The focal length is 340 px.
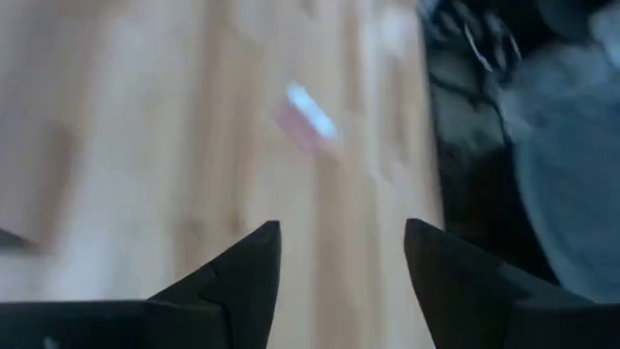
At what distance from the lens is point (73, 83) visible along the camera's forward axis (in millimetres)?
360

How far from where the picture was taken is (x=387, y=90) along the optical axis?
0.577 metres

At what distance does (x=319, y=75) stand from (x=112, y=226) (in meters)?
0.344

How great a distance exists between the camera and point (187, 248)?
0.365 meters

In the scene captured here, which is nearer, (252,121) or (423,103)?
(252,121)

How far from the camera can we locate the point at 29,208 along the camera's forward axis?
313mm

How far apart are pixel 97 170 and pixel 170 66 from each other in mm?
153

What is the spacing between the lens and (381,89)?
1.868 ft

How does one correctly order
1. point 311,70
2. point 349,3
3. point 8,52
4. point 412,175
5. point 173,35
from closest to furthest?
point 8,52
point 173,35
point 311,70
point 412,175
point 349,3

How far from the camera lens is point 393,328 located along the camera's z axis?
1.479ft

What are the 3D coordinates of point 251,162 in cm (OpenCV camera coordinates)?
(-7.4, -1.5, 42.7)

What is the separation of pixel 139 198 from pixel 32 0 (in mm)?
244

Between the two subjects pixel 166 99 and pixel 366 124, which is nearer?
pixel 166 99

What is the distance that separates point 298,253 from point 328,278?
0.052m

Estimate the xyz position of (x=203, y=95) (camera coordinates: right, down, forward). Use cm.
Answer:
(-13.3, -9.9, 42.3)

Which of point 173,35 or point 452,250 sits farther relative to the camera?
point 173,35

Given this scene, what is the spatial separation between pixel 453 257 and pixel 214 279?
5.3 centimetres

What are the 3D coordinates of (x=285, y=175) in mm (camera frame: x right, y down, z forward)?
(-31, 1, 444)

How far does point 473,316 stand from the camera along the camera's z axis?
0.069m

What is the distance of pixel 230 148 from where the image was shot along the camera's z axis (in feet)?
1.378

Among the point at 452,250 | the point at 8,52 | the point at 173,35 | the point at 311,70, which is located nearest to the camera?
the point at 452,250

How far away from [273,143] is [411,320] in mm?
310

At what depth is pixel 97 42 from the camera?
15.08 inches
